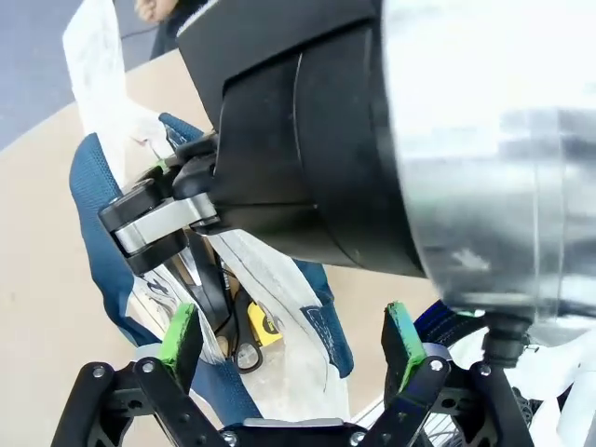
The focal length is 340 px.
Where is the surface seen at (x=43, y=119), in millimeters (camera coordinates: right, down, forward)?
(-993, -424, 1006)

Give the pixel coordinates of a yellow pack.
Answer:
(264, 326)

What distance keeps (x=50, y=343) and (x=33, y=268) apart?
9.8 centimetres

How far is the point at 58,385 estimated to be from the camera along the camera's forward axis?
12.85 inches

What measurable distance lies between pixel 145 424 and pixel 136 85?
456 mm

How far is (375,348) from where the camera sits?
0.475 meters

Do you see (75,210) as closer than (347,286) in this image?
Yes

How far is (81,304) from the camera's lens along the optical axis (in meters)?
0.353

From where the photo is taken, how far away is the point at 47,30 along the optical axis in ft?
3.319

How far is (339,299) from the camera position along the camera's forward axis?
0.464 m

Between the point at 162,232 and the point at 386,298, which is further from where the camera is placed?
the point at 386,298

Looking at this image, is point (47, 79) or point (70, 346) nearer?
point (70, 346)

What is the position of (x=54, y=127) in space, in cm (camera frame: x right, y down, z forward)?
(-32.9, -13.7, 36.0)

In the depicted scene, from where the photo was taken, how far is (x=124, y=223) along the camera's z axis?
10.9 cm

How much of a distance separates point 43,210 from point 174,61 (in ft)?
0.897

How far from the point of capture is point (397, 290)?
19.50 inches

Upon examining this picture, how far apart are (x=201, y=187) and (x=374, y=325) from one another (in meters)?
0.432
